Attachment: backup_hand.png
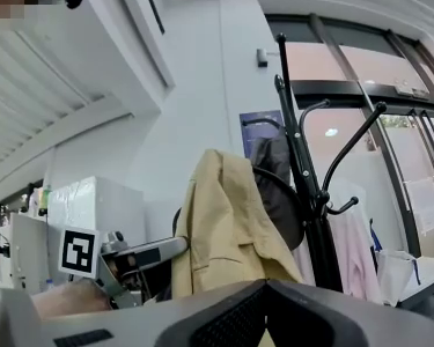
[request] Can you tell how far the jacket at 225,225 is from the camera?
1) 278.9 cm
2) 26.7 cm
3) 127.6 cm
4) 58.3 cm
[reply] 2
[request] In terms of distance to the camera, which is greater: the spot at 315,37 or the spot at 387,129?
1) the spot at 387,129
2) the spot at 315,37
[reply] 2
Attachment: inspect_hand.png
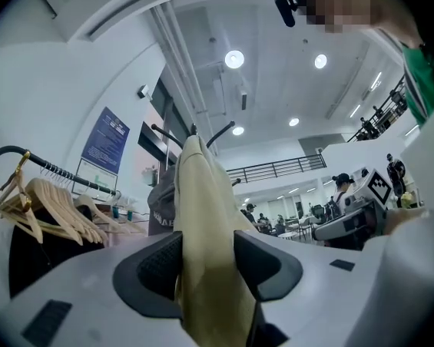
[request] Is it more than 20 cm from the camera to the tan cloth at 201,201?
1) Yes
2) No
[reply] 2
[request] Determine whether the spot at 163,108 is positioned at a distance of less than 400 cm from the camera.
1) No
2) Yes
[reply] 2
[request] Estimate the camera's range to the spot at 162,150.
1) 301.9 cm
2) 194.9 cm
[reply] 2
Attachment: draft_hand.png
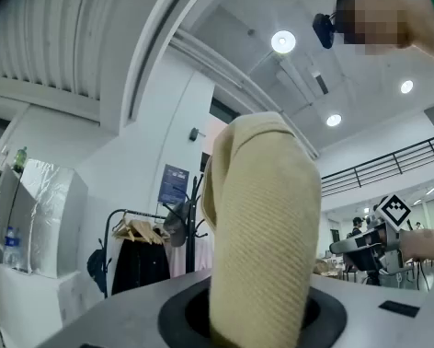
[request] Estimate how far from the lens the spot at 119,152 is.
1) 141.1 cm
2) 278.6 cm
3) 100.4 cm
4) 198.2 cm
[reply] 1
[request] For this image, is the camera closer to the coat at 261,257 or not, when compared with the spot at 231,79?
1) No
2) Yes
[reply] 2
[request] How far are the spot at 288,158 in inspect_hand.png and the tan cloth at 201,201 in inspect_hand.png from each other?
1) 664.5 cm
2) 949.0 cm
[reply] 1
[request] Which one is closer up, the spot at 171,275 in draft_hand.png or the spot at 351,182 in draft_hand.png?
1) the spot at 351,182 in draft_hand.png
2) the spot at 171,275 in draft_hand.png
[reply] 2
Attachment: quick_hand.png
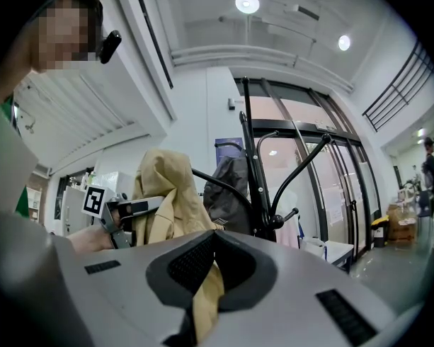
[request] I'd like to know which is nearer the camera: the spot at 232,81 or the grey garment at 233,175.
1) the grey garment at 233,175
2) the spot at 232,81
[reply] 1
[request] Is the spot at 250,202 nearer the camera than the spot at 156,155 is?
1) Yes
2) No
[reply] 2
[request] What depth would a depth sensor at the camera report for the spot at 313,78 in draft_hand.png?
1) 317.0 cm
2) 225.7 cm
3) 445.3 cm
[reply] 1
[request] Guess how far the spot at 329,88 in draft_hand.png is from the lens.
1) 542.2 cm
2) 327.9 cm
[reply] 2
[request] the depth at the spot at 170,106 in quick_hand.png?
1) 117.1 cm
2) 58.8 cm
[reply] 1
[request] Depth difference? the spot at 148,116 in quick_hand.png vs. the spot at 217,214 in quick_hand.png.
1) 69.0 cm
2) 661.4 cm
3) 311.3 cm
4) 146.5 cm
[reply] 1
